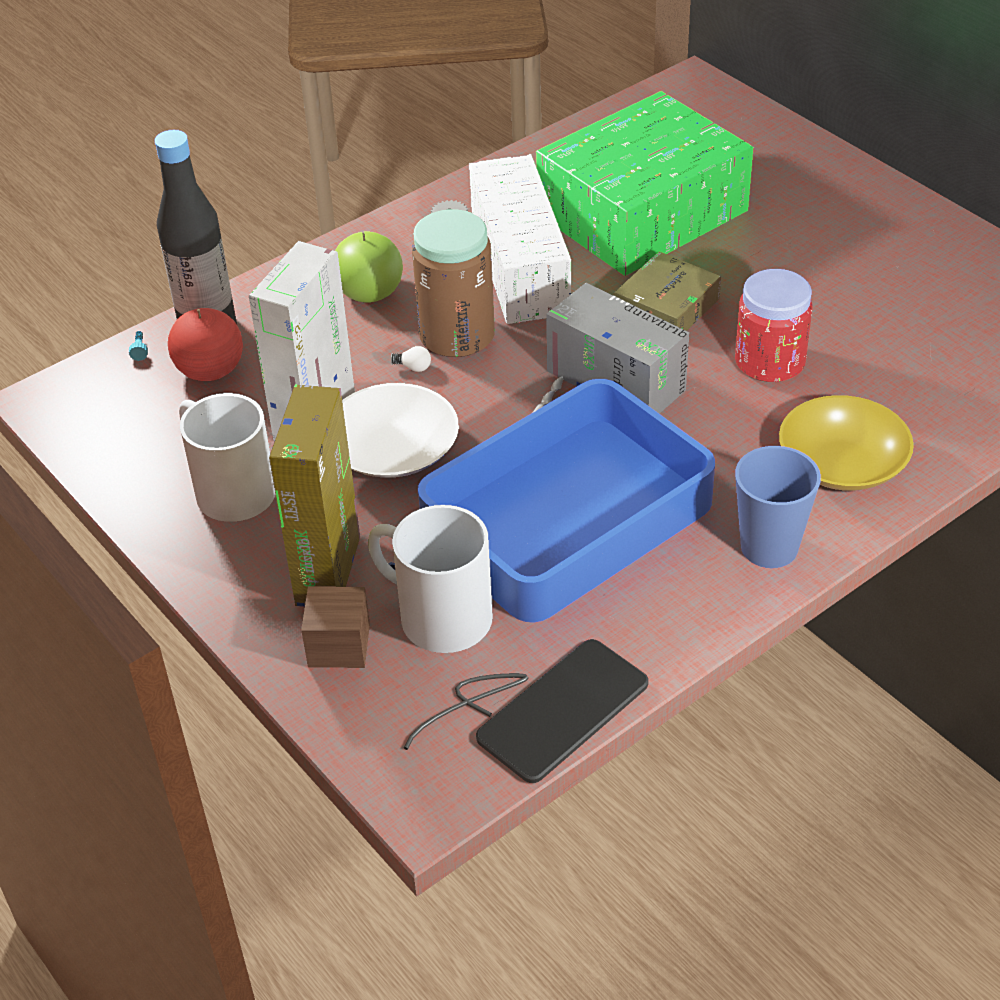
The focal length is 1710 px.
The box at (617, 346) appears at a camera distance of one hundred sixty-two centimetres.
From the viewpoint of this photo, the spot at (600, 210) is one hundred seventy-nine centimetres away.
The depth of the bottle at (190, 234) is one hundred sixty-five centimetres.
In this image, the depth of the jar at (773, 325) is roughly one hundred sixty-three centimetres.
Seen from the camera, the spot at (371, 182) lies further off than the spot at (461, 625) by about one hundred ninety-five centimetres.
The distance from the camera to the spot at (264, 256) is three hundred twenty-three centimetres.
